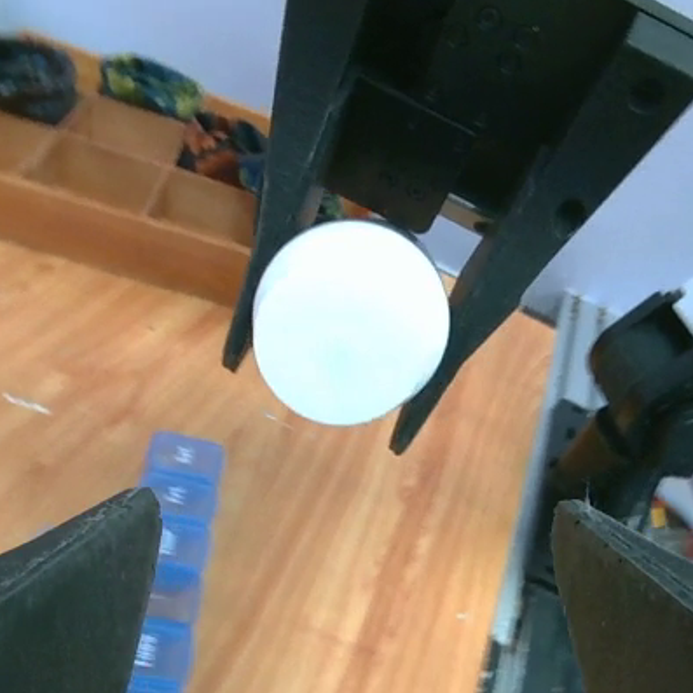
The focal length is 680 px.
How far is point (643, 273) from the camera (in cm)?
71.2
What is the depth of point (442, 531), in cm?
43.0
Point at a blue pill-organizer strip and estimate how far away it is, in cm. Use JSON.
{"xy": [182, 468], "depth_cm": 36.4}
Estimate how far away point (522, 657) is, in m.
0.38
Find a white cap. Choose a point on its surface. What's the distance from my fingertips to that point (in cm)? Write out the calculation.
Where the fingertips would meet: at (351, 508), depth ≈ 14.9 cm
White cap: at (349, 299), depth ≈ 14.6 cm
Ahead = object depth - fingertip depth = 14.6 - 14.9 = -0.3 cm
Right of the fingertips ≈ 0.0 cm
Down from the fingertips ≈ -4.5 cm
Distance = √(ahead² + right² + down²) = √((-0.3)² + 0.0² + (-4.5)²) = 4.5 cm
